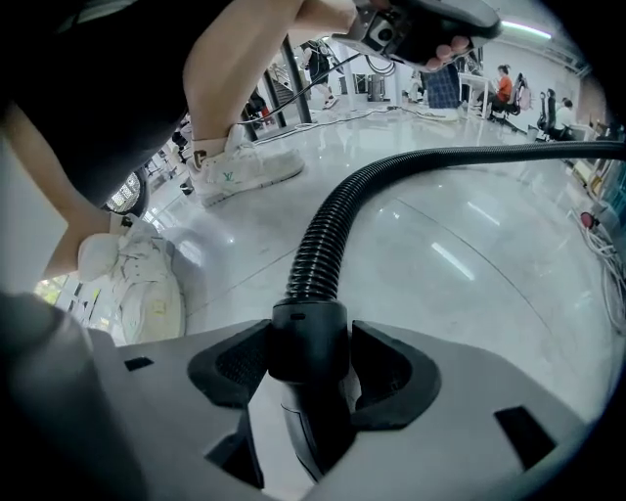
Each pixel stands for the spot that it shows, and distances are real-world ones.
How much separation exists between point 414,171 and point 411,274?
0.687 feet

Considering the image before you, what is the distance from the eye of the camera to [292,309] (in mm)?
100

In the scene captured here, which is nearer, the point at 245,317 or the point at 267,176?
the point at 245,317

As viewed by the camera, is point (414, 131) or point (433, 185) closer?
point (433, 185)

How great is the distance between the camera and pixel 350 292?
12.5 centimetres

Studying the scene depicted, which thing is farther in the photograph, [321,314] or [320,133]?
[320,133]

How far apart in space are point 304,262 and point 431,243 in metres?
0.134

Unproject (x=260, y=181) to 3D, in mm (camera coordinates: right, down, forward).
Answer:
(-109, -149, 311)

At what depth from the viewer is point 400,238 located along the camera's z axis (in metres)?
0.144

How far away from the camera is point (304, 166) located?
0.331m

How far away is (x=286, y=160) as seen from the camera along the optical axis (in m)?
0.301

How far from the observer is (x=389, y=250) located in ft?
0.457

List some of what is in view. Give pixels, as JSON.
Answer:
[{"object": "hose", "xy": [328, 230]}]

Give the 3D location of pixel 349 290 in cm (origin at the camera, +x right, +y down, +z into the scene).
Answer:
(3.6, 3.8, 12.6)

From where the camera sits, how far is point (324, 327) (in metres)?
0.095

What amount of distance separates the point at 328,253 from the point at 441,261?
0.113 m

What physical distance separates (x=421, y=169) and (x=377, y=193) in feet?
0.402

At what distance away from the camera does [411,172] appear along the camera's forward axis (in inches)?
8.40
